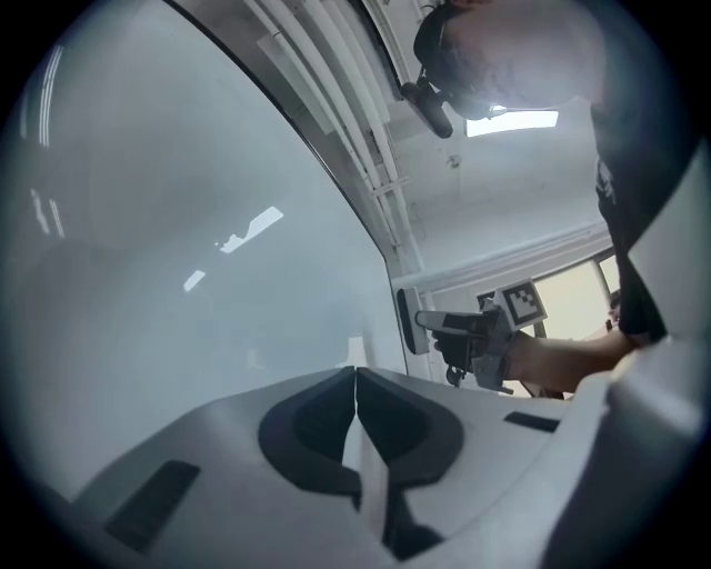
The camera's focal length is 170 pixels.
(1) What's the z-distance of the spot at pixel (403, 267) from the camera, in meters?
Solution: Around 2.310 m.
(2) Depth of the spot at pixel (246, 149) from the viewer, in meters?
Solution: It's about 0.120 m away.
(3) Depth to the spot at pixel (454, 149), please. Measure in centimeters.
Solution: I'd estimate 159.9 cm.
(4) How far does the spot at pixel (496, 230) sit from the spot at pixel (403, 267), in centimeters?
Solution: Estimated: 157.3 cm.
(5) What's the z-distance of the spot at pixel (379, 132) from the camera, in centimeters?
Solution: Roughly 102.6 cm.
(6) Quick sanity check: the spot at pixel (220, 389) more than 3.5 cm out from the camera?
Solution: yes
